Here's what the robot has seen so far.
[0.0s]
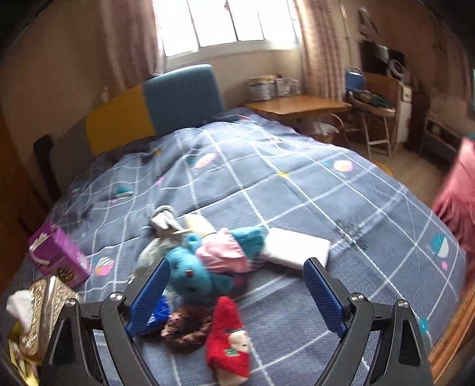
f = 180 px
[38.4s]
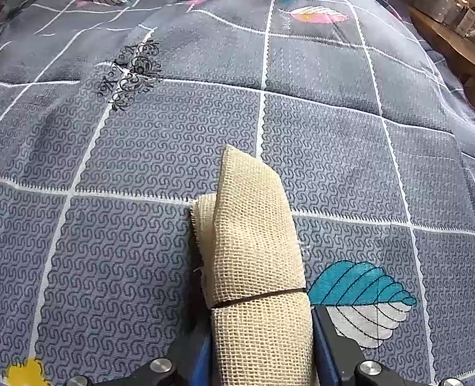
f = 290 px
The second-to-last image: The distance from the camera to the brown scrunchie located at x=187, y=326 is 0.20 metres.
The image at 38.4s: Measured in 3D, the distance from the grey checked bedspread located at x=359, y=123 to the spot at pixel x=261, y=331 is 0.19 metres.
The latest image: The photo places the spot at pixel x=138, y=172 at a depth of 0.16 metres.
